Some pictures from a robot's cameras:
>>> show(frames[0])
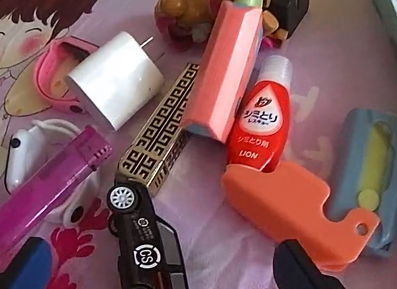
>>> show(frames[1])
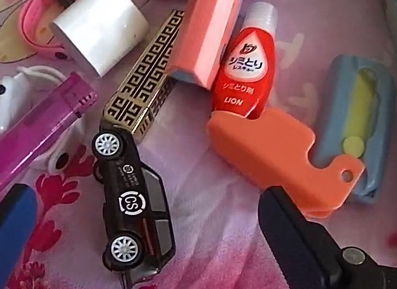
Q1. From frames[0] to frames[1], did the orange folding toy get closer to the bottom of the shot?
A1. No

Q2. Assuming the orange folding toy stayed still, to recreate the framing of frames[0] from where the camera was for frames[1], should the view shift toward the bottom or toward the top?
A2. Toward the top

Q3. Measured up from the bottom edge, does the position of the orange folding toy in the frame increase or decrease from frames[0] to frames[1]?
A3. Increase

